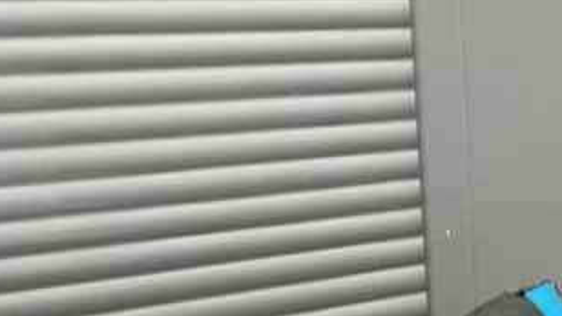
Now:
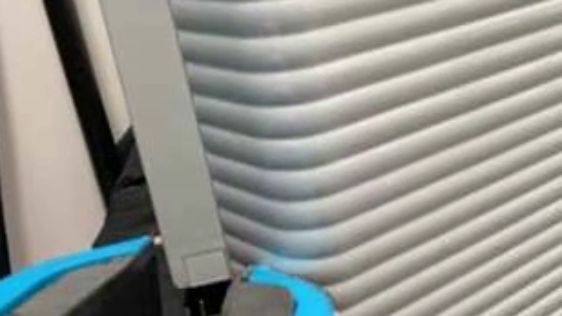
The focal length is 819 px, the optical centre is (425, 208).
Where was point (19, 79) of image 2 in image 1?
out of view
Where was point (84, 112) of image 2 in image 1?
out of view
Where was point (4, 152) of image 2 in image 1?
out of view
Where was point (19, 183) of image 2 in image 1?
out of view
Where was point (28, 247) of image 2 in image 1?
out of view
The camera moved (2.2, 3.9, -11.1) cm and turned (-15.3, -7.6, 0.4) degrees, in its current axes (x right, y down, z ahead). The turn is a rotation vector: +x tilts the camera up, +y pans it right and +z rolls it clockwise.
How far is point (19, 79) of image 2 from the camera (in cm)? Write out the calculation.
Same point in image 1: out of view, so can't triangulate
Depth ≈ 95.6 cm
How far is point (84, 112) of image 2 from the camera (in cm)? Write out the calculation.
Same point in image 1: out of view, so can't triangulate
Depth ≈ 98.9 cm
